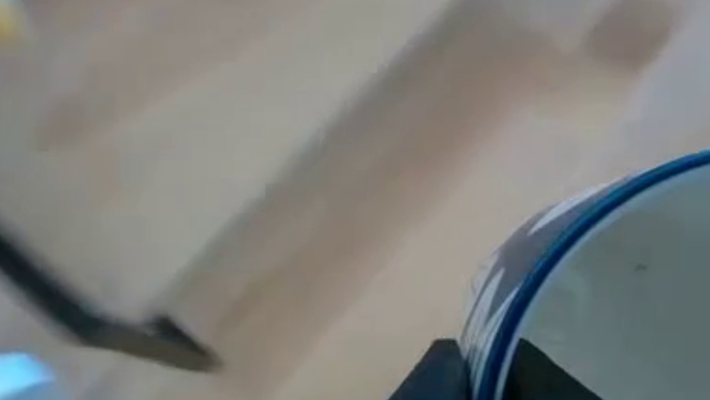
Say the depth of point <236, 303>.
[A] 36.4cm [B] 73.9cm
A

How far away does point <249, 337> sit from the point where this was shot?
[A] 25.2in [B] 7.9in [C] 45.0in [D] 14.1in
D

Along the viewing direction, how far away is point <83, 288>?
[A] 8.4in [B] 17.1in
A

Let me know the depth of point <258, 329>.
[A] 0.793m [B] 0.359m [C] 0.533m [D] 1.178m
B

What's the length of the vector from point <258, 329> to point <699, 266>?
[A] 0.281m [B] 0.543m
A

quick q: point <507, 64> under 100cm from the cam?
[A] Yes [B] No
A

